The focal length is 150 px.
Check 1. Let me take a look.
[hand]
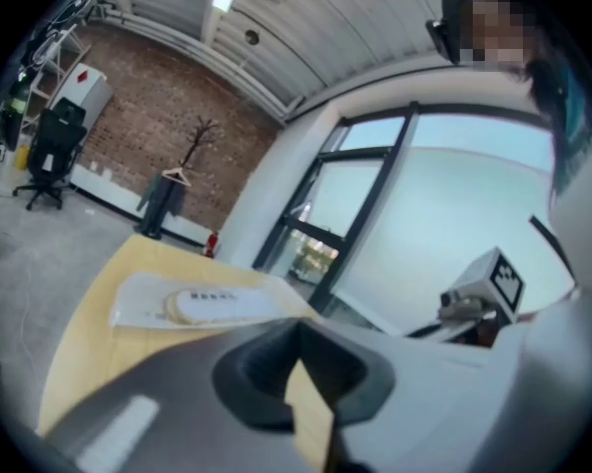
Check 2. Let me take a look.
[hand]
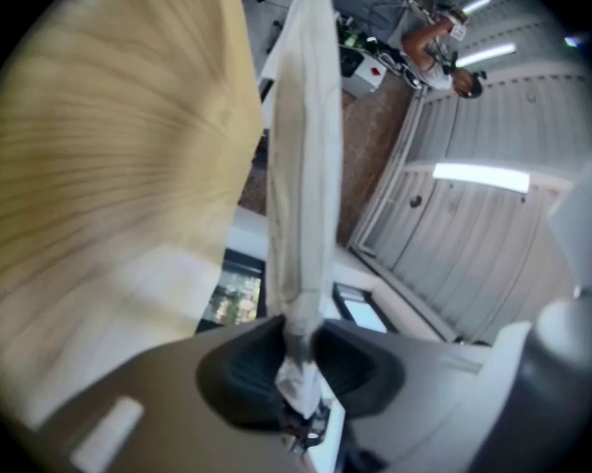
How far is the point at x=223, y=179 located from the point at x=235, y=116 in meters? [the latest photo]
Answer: 0.12
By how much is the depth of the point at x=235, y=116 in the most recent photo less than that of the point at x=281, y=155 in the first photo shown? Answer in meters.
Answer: 1.60
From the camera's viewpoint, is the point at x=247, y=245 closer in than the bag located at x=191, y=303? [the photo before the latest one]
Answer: no
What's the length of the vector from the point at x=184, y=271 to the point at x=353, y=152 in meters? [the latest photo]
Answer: 3.03
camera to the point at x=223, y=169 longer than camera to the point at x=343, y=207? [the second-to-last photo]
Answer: yes
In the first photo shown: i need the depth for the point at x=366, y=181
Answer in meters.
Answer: 1.22
